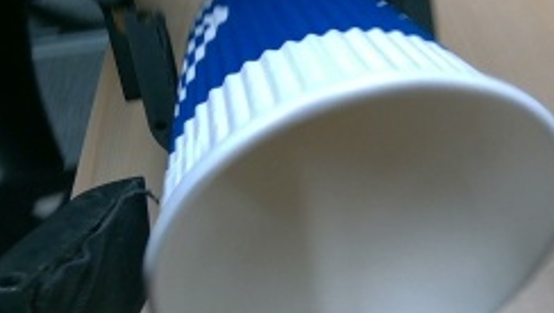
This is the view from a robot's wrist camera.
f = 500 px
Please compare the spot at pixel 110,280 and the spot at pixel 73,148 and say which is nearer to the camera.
The spot at pixel 110,280 is closest.
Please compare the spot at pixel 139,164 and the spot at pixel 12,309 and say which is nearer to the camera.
The spot at pixel 12,309 is closest.
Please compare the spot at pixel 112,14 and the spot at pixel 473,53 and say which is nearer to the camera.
The spot at pixel 112,14 is closest.
